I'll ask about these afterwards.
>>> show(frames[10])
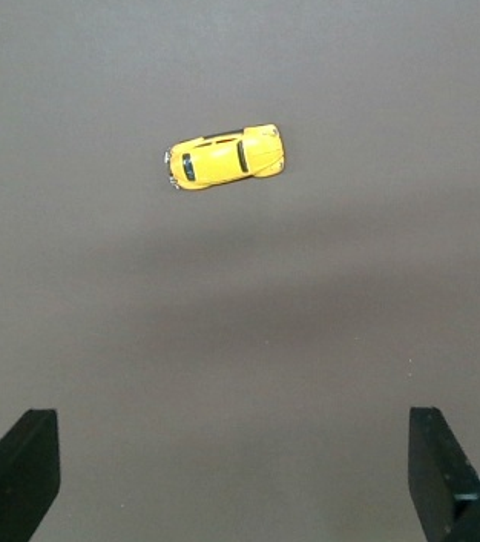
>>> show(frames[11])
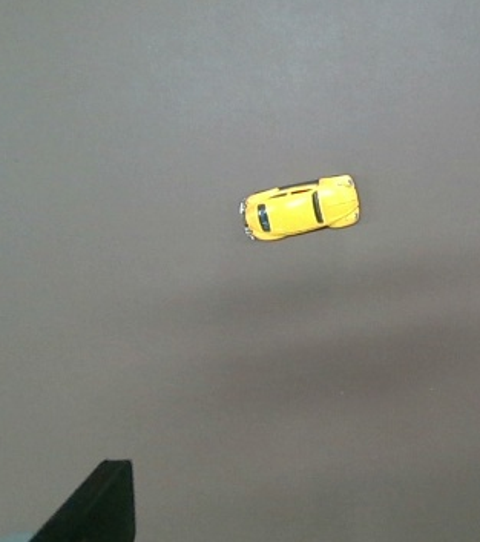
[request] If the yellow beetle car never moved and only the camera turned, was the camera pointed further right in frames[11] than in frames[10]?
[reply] no
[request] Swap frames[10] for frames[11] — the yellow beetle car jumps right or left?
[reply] right
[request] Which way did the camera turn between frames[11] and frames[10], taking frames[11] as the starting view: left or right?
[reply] right
